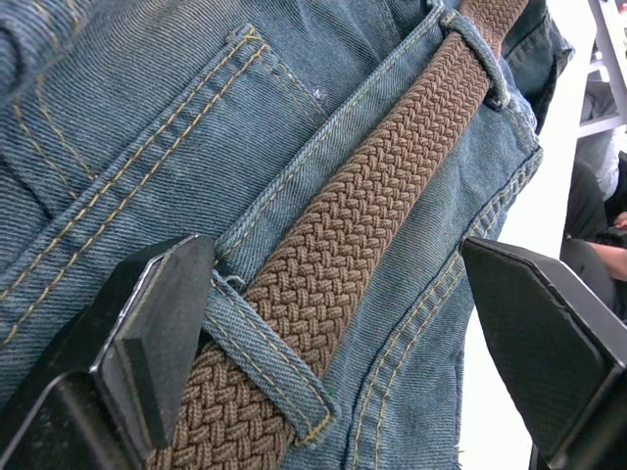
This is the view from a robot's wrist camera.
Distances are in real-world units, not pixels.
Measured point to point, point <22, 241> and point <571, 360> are 0.106 m apart.
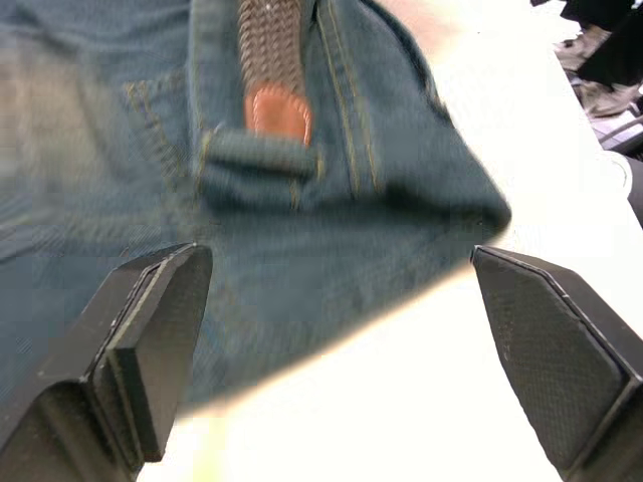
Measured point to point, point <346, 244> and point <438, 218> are 0.049 m apart.
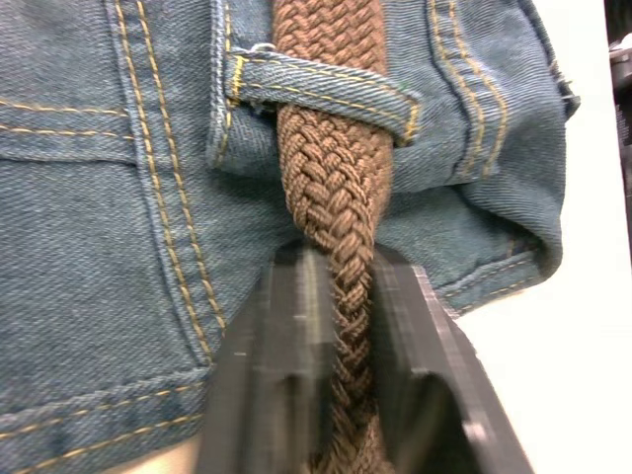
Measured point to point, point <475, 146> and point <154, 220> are 0.085 m apart.
